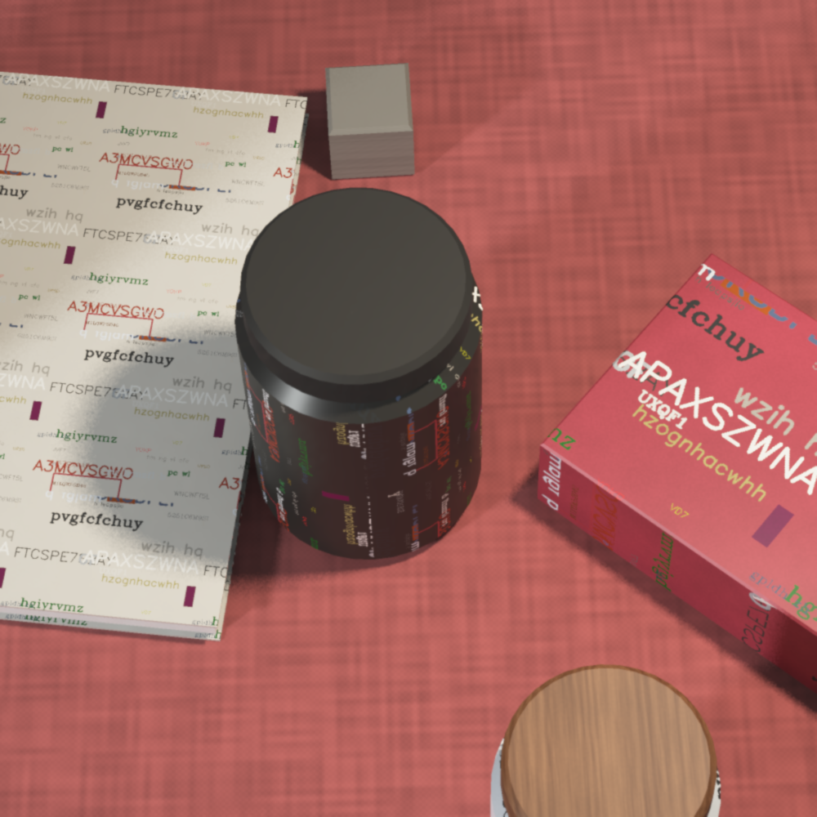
Looking at this photo, what's the depth of the spot at (804, 515), in inches? -> 31.5 inches
Looking at this photo, what's the depth of the jar at (362, 372), in inches? -> 29.1 inches
What is the distance between the camera and the cube at (370, 121), in inches? -> 35.0 inches
